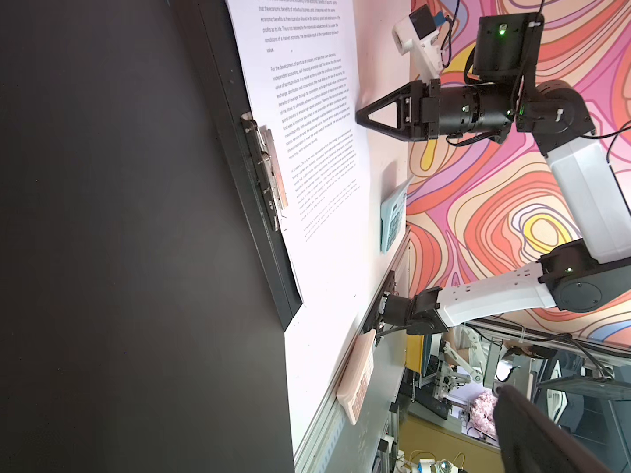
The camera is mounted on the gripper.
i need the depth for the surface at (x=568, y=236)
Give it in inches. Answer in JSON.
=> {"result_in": 26.6}
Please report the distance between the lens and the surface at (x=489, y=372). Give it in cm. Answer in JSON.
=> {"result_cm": 91.2}
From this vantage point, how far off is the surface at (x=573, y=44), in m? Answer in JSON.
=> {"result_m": 0.537}
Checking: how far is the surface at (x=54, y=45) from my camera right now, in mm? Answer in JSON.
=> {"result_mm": 137}
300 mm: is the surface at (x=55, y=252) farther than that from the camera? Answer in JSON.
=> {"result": false}
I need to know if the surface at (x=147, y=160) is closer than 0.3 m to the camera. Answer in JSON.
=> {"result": true}
